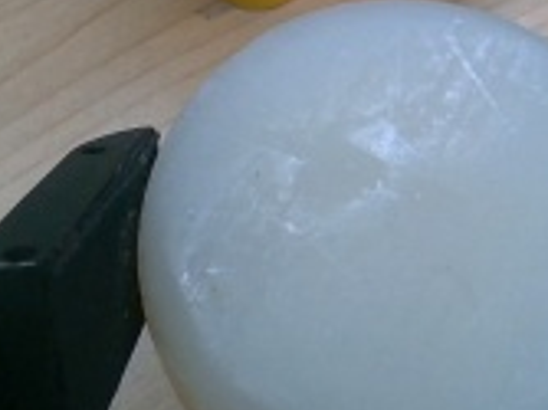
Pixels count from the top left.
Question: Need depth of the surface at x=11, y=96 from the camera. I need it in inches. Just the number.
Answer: 6.9

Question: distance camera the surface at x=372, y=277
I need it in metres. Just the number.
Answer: 0.074

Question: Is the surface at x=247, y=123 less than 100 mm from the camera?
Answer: yes

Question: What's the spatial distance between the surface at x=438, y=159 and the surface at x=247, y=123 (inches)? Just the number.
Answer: 0.9

